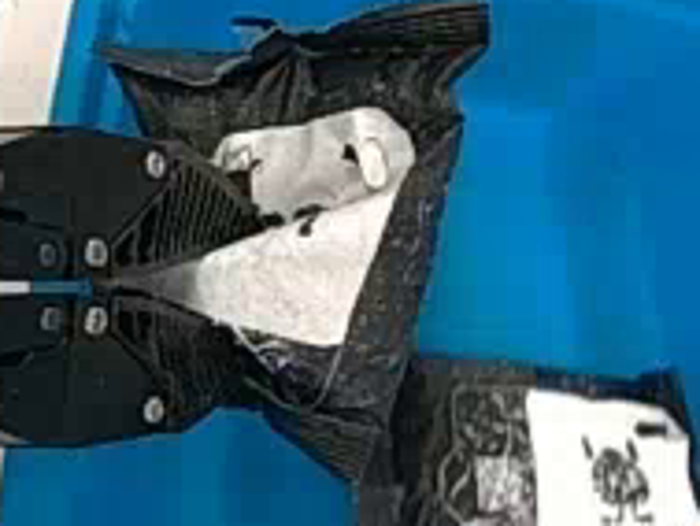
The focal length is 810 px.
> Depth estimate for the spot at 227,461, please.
I'd estimate 25.2 cm.
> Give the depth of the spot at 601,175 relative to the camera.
Depth: 33.2 cm.
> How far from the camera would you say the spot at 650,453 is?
Estimated at 23.8 cm.
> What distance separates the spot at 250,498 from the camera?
Around 25.0 cm.
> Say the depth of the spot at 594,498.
About 22.5 cm from the camera.
